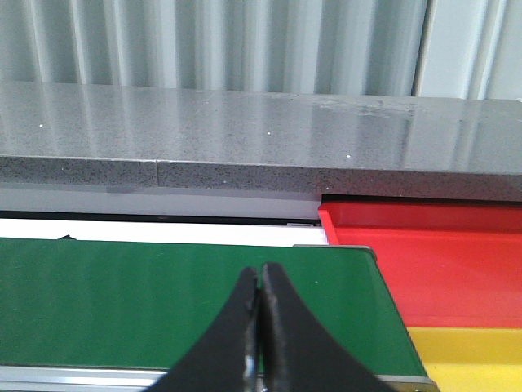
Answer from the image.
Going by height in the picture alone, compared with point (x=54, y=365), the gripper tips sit higher.
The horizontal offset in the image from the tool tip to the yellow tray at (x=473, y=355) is 0.18 m to the right.
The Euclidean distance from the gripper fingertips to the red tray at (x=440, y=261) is 0.44 m.
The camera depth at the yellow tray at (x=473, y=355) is 0.34 m.
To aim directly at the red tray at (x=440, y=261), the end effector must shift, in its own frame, down.
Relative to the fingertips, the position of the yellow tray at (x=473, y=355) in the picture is lower.
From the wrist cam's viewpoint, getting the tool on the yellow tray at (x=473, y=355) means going down.
